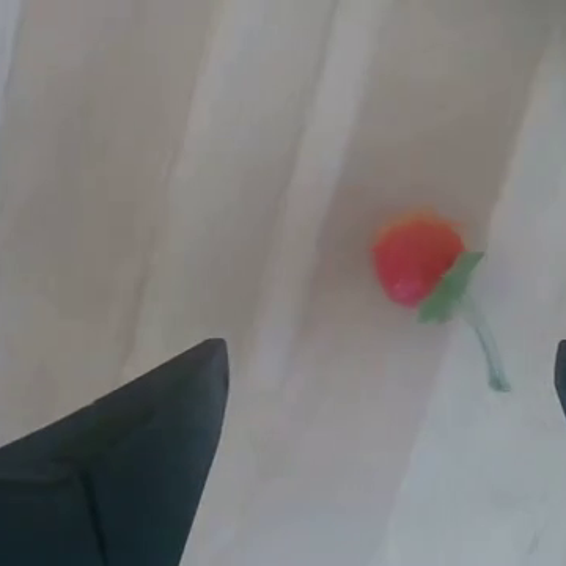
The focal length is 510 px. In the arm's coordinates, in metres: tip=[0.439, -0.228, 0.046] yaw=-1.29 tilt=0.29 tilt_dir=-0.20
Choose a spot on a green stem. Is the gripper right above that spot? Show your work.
Green stem: pixel (488, 349)
Going straight down, the gripper lands at: (346, 329)
Error right in the picture ≈ 0.046 m
Error up in the picture ≈ -0.007 m
Picture right, in the arm's axes = (cos(yaw), sin(yaw)) = (cos(-1.29), sin(-1.29)) = (0.277, -0.961)
Picture up, in the arm's axes = (-sin(yaw), cos(yaw)) = (0.961, 0.277)
Move = error right * picture right + error up * picture up = 0.046 * (0.277, -0.961) + (-0.007) * (0.961, 0.277) = (0.006, -0.046) m
Target = tip + move = (0.439, -0.228) + (0.006, -0.046) = (0.445, -0.274) m
Length of the move = sqrt(0.006^2 + (-0.046)^2) = 0.046 m
Lined up (within 0.02 m)? 0.046 >= 0.02, so no
